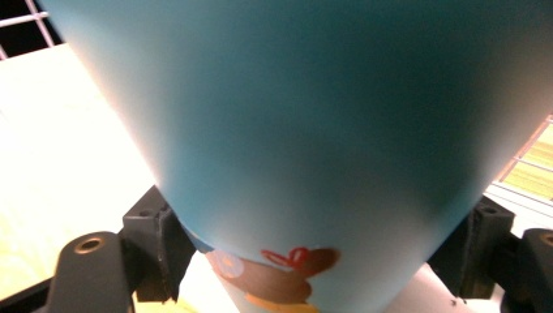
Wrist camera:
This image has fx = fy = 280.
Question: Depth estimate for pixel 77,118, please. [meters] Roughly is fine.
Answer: 0.24 meters

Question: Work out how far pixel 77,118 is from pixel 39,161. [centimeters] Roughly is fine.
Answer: 5 centimeters

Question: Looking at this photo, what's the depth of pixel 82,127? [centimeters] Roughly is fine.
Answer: 23 centimeters

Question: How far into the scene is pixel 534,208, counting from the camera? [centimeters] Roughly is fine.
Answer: 18 centimeters

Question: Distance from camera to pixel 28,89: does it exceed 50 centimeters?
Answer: Nope

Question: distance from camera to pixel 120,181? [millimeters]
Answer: 187 millimeters

